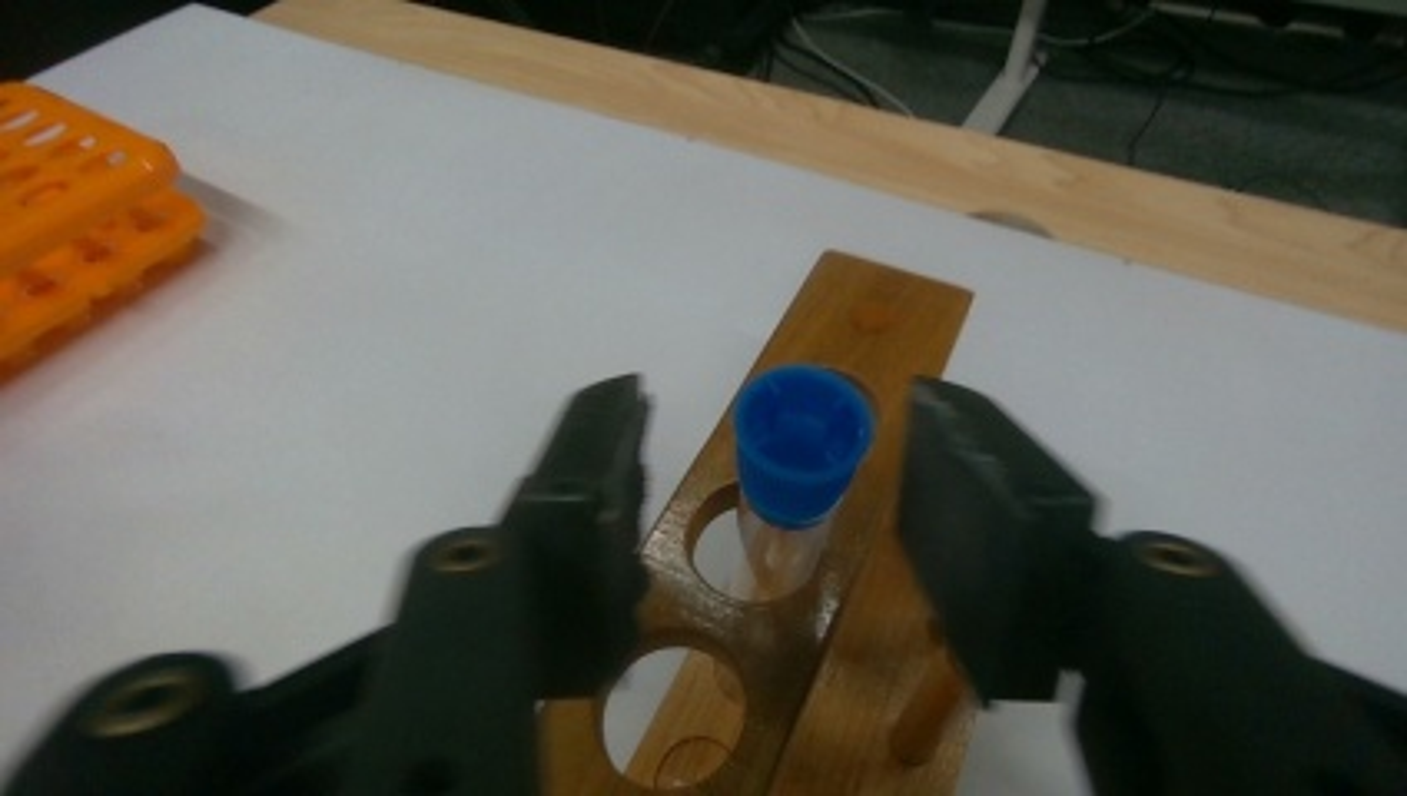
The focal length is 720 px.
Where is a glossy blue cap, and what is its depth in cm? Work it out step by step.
Position in the image: (804, 422)
Edges: (803, 366), (803, 525)
Span in the image = 525 - 366 = 159 px
Actual span ~ 2.0 cm
Depth = focal length * actual span / span in the image = 720 * 2.0 / 159 = 9.1 cm
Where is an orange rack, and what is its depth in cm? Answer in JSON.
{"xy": [101, 223], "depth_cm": 27.4}
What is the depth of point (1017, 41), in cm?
143.3
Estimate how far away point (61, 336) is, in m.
0.288
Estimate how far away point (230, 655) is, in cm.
20.0
